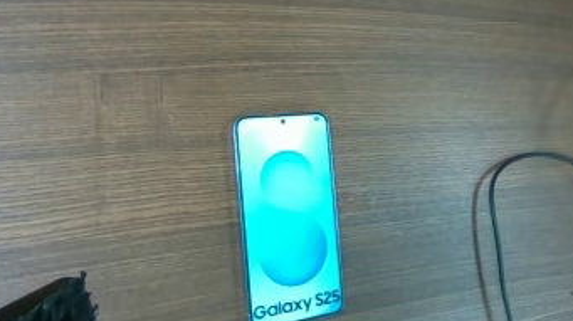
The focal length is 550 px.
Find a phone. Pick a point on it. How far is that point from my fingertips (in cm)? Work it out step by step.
Where the fingertips would meet: pixel (351, 310), depth: about 9.5 cm
Phone: pixel (283, 152), depth: about 38.5 cm
Forward = object depth - fingertip depth = 38.5 - 9.5 = 29.0 cm
Right of the fingertips: about -5.1 cm
Down from the fingertips: about -1.0 cm
Straight-line distance = sqrt(forward^2 + right^2 + down^2) = sqrt(29.0^2 + (-5.1)^2 + (-1.0)^2) = 29.5 cm
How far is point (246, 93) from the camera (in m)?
0.39
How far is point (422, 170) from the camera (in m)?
0.45
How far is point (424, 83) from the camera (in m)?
0.46
